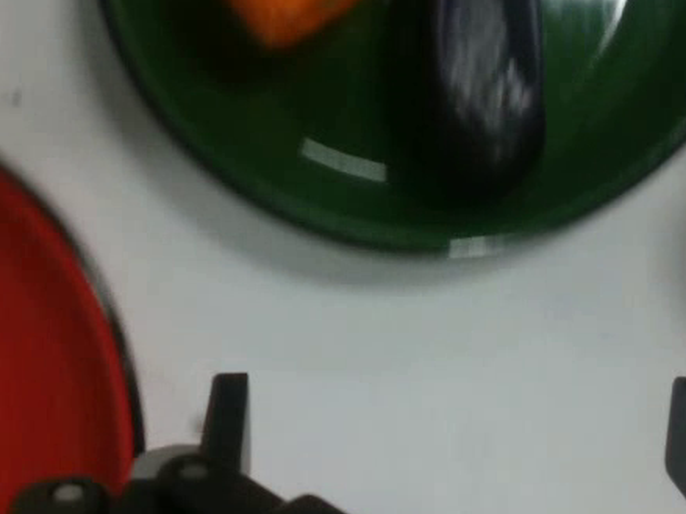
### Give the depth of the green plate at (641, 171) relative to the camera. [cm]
Roughly 31.2 cm

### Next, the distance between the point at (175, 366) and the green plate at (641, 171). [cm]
Roughly 17.0 cm

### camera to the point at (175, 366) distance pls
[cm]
Roughly 33.3 cm

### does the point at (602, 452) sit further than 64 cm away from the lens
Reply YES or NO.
NO

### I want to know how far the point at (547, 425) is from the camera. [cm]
Roughly 34.1 cm

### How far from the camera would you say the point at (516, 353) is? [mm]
Roughly 340 mm

